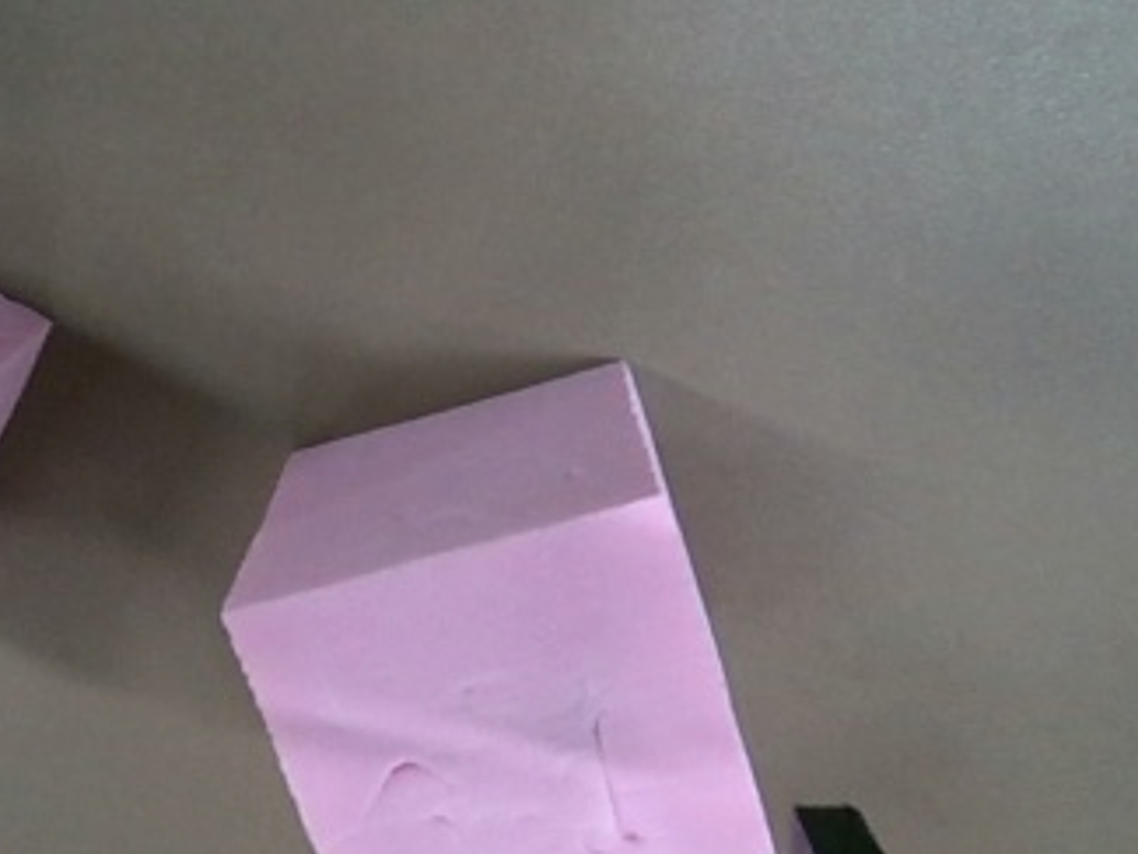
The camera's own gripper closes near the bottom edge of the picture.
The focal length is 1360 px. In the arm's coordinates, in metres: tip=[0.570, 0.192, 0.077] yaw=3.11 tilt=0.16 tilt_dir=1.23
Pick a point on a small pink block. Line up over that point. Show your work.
Small pink block: pixel (495, 705)
Where the gripper would land: (408, 731)
Gap right in the image ≈ 0.012 m
Gap up in the image ≈ 0.003 m
Image right, in the arm's axes = (cos(yaw), sin(yaw)) = (cos(3.11), sin(3.11)) = (-1.000, 0.032)
Image up, in the arm's axes = (-sin(yaw), cos(yaw)) = (-0.032, -1.000)
Move = gap right · image right + gap up · image up = 0.012 · (-1.000, 0.032) + 0.003 · (-0.032, -1.000) = (-0.012, -0.003) m
Goal = tip + move = (0.570, 0.192) + (-0.012, -0.003) = (0.558, 0.189) m
Distance to move = √((-0.012)² + (-0.003)²) = 0.012 m
Lined up before the move (within 0.02 m)? 0.012 < 0.02, so yes
